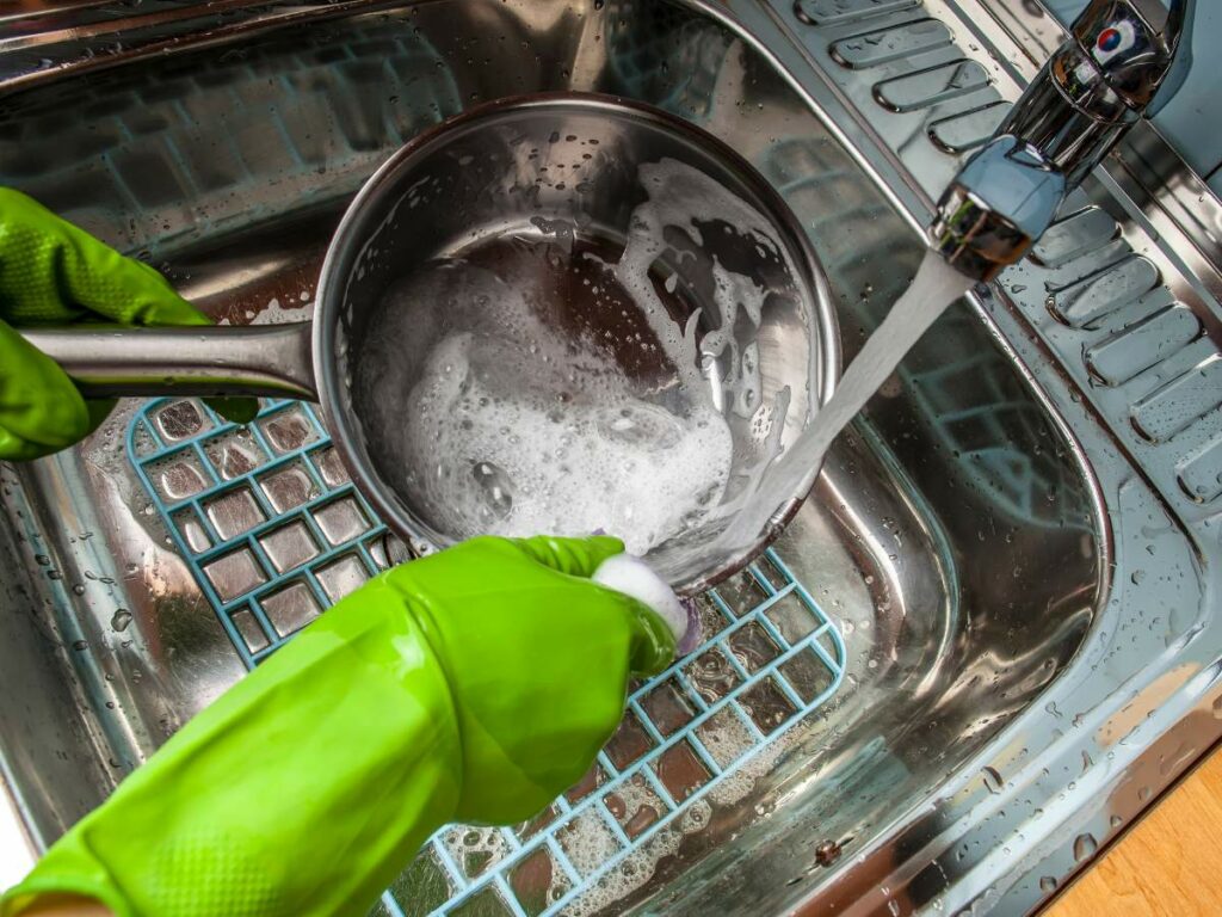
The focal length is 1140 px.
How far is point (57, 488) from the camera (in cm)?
46.5
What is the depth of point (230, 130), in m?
0.485
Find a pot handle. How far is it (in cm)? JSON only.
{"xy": [185, 358], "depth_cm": 36.6}
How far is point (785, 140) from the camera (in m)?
0.506
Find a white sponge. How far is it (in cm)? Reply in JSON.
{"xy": [645, 590], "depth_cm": 38.2}
